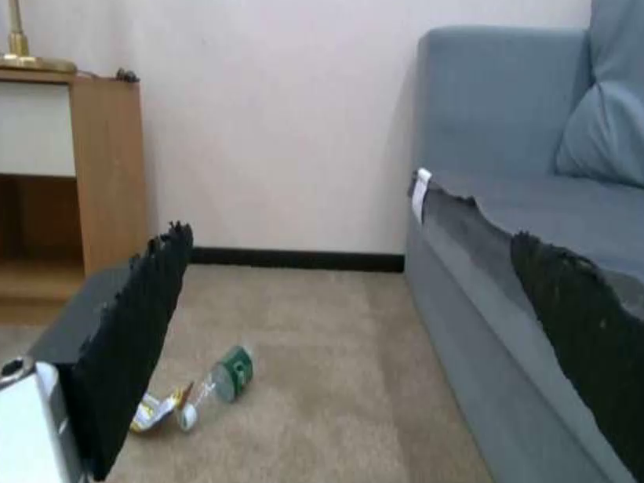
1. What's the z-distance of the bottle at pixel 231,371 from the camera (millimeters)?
Estimated at 708 mm.
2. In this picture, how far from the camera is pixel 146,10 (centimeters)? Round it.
114 cm, roughly.
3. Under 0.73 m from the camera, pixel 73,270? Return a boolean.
False
